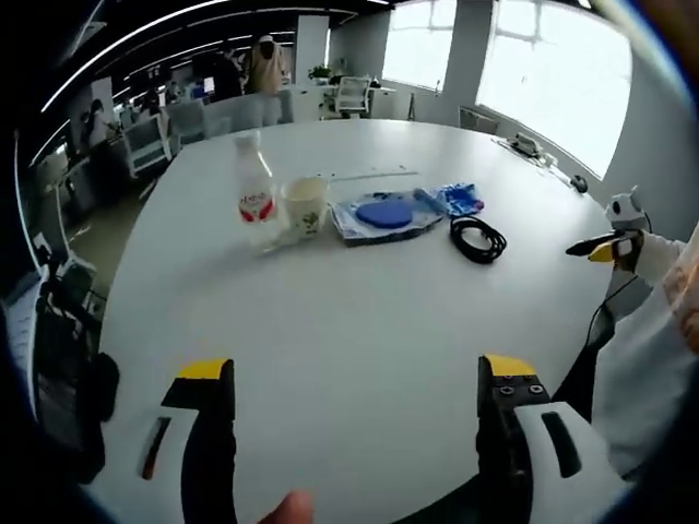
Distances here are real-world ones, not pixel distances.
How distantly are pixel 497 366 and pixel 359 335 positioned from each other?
184mm

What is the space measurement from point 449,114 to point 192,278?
5.699 feet

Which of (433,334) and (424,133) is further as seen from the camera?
(424,133)

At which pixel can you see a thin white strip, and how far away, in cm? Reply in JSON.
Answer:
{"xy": [366, 175], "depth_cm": 52.5}

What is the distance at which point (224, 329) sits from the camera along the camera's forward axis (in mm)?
237

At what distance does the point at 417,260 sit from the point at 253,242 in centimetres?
25.5

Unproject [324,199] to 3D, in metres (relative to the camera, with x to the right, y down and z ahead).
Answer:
(-0.044, -0.086, 0.320)

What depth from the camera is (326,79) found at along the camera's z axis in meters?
2.66

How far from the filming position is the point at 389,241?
0.37m

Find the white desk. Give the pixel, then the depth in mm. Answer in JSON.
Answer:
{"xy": [350, 295], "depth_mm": 290}

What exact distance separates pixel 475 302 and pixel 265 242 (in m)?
0.33

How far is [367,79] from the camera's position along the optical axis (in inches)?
99.09

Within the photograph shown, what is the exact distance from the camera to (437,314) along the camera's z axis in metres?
0.28

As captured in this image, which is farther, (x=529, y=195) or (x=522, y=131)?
(x=522, y=131)

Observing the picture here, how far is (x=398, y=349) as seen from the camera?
0.800ft

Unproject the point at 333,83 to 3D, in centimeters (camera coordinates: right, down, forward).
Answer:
(-33.2, -261.2, 269.1)

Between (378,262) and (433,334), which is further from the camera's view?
(378,262)

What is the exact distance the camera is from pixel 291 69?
3898 mm

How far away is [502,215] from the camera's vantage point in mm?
477
